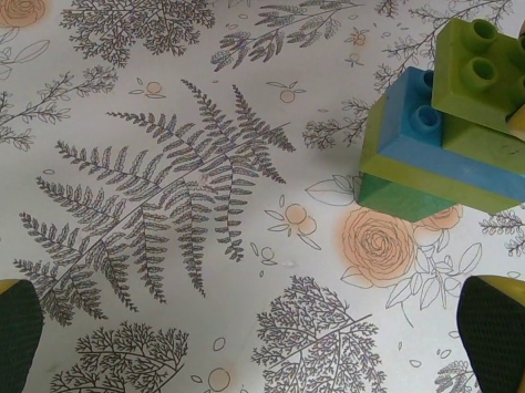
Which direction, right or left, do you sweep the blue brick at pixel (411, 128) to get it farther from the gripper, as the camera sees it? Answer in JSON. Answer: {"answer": "right"}
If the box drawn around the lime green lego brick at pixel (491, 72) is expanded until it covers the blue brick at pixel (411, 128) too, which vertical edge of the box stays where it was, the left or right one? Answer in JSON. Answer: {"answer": "right"}
